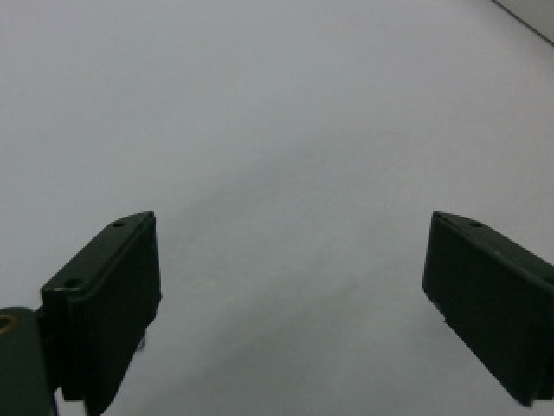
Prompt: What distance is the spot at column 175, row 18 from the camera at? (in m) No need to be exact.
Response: roughly 0.22 m

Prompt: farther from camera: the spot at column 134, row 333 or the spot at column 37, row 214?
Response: the spot at column 37, row 214

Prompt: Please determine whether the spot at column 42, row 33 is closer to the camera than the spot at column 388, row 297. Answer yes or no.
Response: no

